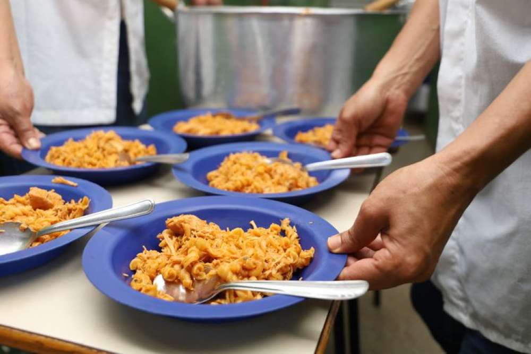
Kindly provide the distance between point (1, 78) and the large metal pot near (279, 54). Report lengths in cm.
46.3 cm

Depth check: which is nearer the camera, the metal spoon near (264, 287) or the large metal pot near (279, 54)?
the metal spoon

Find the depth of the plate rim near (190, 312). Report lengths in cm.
55.9 cm

